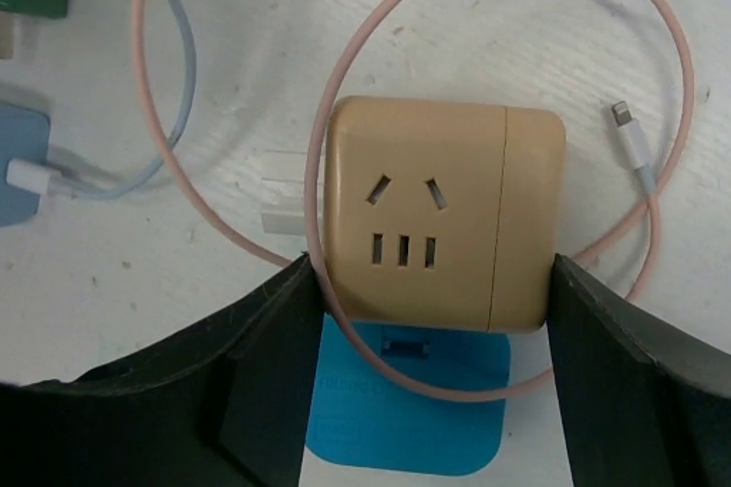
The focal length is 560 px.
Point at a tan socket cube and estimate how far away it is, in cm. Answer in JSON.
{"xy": [444, 192], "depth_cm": 12.8}
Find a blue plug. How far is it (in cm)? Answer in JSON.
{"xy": [10, 133], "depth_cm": 19.0}
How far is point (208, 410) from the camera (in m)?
0.07
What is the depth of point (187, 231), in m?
0.20
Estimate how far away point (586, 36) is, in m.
0.18
